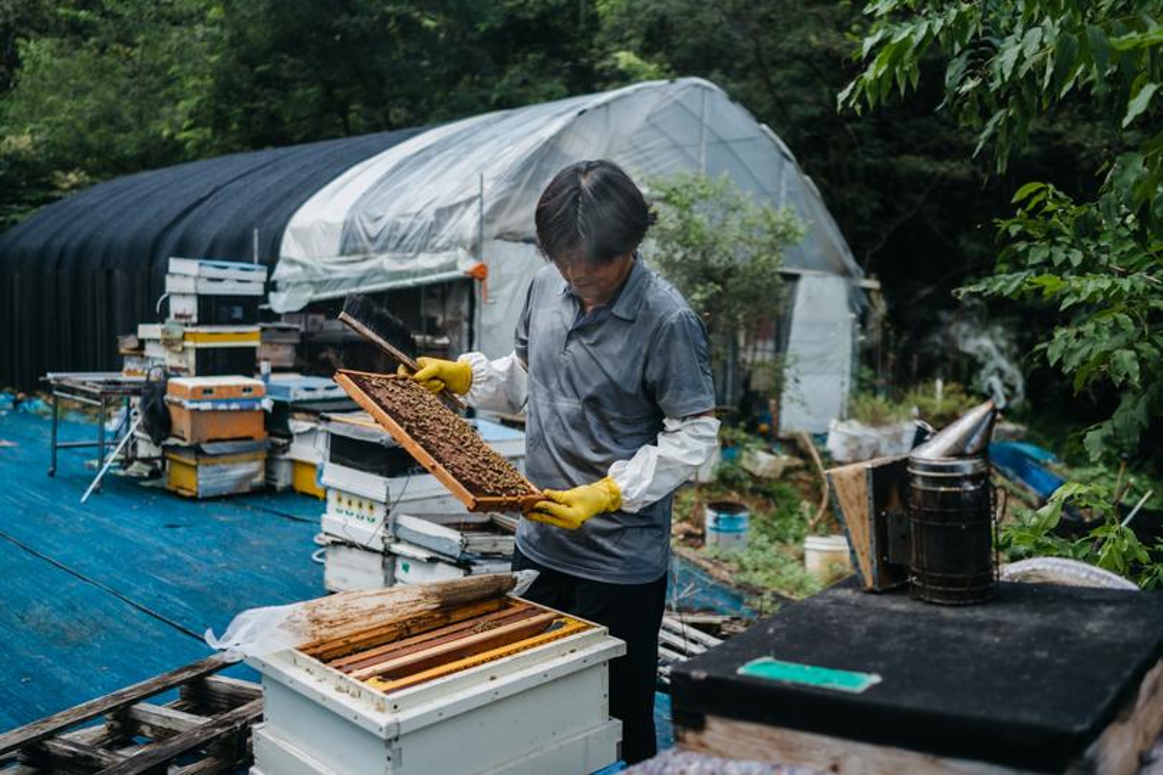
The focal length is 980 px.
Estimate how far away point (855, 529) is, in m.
2.107
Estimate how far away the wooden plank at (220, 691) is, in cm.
392.0
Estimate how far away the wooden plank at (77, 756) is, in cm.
342.4
